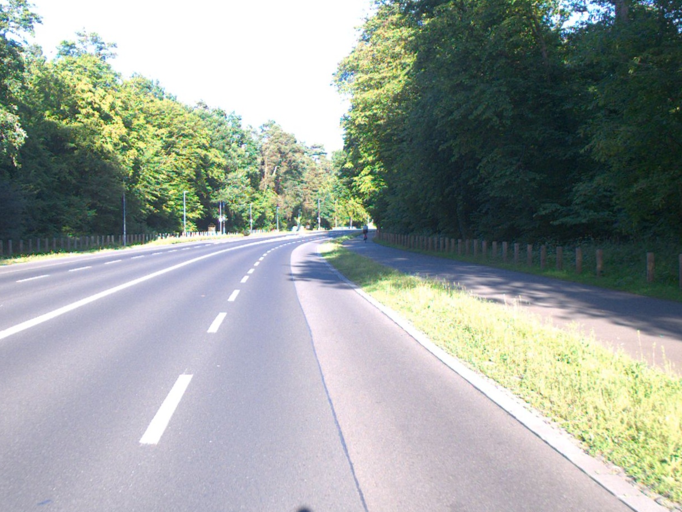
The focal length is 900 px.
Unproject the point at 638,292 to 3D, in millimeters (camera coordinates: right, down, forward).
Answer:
(6252, 720, 19435)

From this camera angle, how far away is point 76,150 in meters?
68.5

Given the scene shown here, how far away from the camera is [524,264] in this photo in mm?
30299

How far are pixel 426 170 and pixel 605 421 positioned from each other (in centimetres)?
3949

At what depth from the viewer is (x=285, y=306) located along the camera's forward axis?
1701cm

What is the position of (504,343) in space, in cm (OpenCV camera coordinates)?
(204, 104, 1146)

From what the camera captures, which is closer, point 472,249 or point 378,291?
point 378,291

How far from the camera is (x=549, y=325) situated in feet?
42.7

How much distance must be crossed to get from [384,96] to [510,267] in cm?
2389

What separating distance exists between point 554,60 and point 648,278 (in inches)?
629

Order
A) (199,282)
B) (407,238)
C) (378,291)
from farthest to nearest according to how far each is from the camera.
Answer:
1. (407,238)
2. (199,282)
3. (378,291)

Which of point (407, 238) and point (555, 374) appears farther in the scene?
point (407, 238)

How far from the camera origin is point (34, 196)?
180 feet

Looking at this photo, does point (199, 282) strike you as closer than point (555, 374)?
No

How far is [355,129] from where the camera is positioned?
56.0m

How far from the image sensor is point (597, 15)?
22688 mm

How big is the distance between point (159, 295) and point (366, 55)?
124ft

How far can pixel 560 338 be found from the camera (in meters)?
11.2

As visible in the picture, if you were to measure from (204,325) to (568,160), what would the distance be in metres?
24.4

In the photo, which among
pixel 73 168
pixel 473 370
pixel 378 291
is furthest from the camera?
pixel 73 168

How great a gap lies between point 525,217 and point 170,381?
27091mm

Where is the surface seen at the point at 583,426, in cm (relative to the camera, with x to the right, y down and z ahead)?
(187, 126, 714)

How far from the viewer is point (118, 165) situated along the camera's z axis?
227ft
